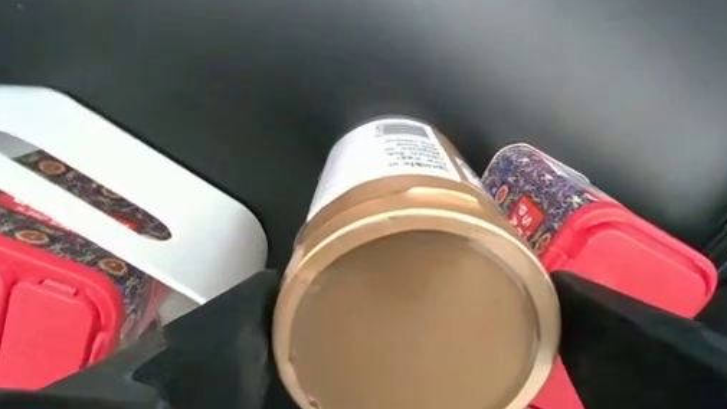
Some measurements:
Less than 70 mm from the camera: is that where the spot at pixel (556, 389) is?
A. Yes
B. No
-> B
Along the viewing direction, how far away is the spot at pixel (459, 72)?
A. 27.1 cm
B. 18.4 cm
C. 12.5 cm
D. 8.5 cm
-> B
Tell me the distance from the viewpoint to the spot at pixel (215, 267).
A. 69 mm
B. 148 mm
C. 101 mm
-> B
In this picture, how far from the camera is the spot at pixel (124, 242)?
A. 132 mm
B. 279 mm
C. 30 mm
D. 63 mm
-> A
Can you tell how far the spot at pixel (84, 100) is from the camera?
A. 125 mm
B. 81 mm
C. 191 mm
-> C
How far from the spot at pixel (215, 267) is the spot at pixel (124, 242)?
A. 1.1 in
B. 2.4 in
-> A
